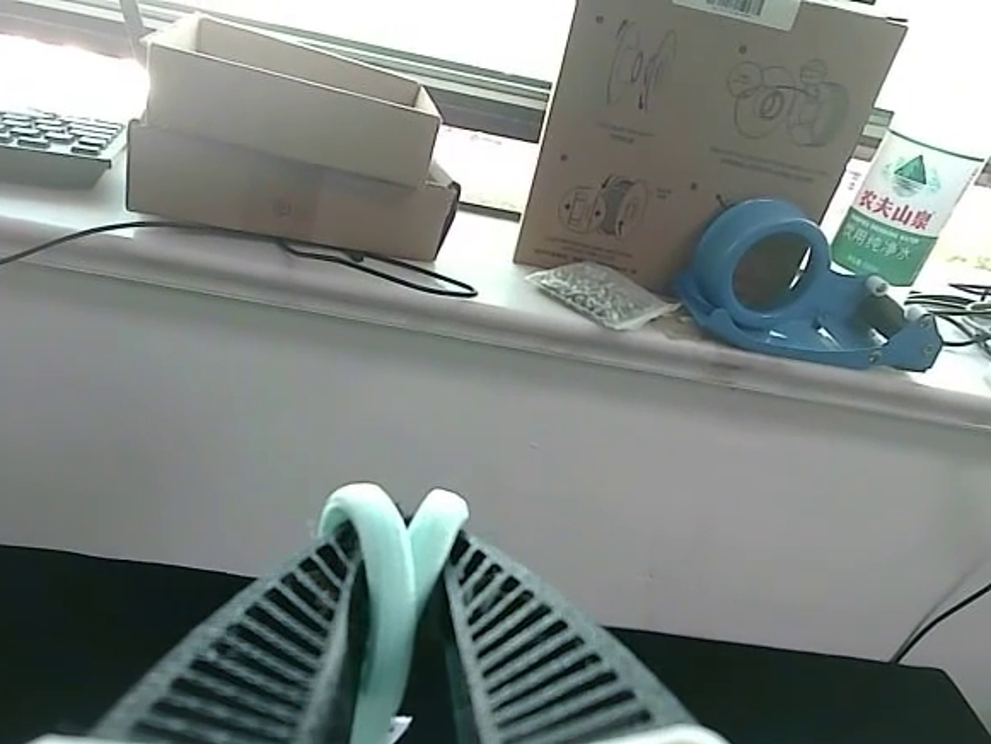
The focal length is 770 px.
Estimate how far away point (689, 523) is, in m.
0.565
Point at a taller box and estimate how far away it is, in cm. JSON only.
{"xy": [701, 128], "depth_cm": 48.2}
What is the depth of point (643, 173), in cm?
49.8
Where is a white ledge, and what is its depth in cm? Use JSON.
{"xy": [411, 306], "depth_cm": 46.0}
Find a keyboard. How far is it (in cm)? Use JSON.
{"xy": [28, 135], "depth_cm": 47.9}
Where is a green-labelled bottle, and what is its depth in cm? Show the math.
Location: (906, 197)
Edge pixels: (860, 186), (943, 228)
Apparent size = √((943 - 860)² + (228 - 186)²) = 93 px
Real size ≈ 6.7 cm
Distance = focal length × real size / apparent size = 770 × 6.7 / 93 = 55.5 cm
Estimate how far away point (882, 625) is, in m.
0.629
